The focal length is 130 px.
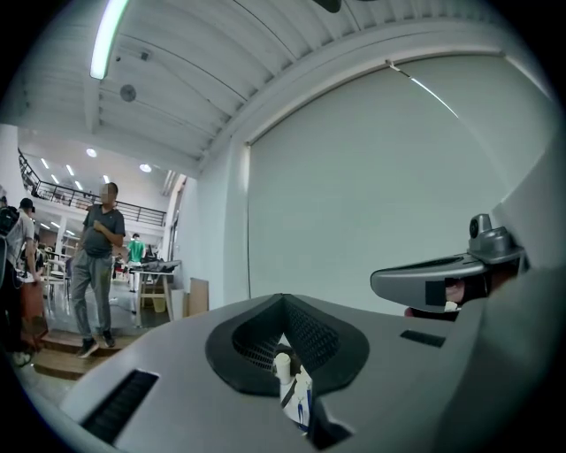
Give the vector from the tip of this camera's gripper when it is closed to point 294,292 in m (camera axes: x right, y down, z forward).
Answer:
(0.077, 0.358, 0.679)

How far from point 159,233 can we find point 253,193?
627.3 centimetres

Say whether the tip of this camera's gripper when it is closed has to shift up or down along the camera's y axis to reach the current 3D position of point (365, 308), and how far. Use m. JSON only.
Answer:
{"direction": "down", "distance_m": 0.338}

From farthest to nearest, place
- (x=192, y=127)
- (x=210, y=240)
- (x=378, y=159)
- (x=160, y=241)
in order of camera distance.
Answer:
1. (x=160, y=241)
2. (x=192, y=127)
3. (x=210, y=240)
4. (x=378, y=159)

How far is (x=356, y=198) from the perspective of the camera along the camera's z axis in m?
0.651

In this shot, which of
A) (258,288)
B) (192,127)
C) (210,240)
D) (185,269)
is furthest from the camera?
(185,269)

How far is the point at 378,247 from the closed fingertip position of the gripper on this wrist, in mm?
630

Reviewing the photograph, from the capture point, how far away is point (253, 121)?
125.6cm

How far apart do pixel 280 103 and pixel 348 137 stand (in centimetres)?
86.1

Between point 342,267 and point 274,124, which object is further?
point 274,124

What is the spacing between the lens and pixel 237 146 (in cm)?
137.5

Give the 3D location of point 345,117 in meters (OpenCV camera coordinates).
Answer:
(0.460, -0.792, 0.748)

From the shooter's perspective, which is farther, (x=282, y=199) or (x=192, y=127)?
(x=192, y=127)

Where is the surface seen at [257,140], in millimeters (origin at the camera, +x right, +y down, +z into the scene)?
(-278, -1024, 1402)

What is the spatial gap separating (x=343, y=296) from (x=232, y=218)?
1.022 m

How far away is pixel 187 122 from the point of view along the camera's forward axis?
1.272 meters

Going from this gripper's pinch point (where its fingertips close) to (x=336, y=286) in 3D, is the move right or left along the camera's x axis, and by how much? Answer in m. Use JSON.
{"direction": "right", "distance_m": 0.281}

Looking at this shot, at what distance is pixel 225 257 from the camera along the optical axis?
101.2 cm

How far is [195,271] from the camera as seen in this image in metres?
1.403

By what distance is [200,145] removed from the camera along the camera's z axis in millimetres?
1683

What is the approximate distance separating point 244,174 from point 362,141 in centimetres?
112.5

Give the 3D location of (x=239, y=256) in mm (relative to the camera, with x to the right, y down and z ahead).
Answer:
(-359, 248, 1096)

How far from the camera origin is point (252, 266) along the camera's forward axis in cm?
108.0

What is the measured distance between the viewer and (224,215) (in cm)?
109.5

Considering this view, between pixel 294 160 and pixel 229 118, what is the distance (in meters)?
1.224

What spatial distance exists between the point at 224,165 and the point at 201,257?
3.457 feet
